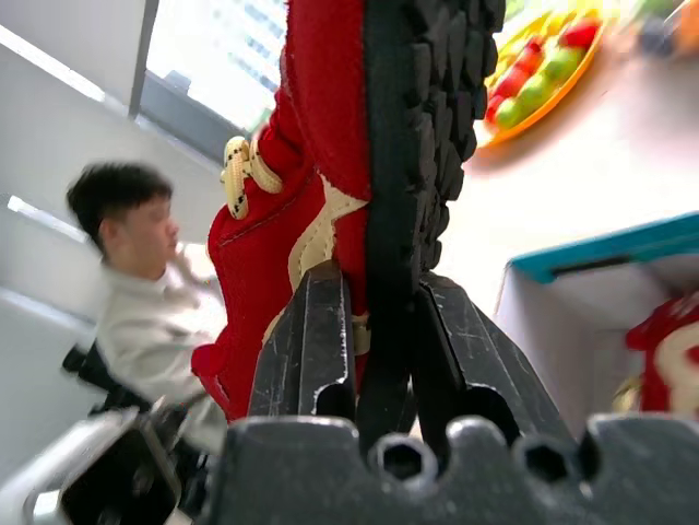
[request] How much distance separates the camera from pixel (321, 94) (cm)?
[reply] 7.6
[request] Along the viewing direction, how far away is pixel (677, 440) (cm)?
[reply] 5.0
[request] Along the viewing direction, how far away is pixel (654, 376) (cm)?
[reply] 20.3
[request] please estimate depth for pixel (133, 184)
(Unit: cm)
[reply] 86.1
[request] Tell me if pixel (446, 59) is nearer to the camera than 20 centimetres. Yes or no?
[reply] Yes
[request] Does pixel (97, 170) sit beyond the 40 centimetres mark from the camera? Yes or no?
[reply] Yes
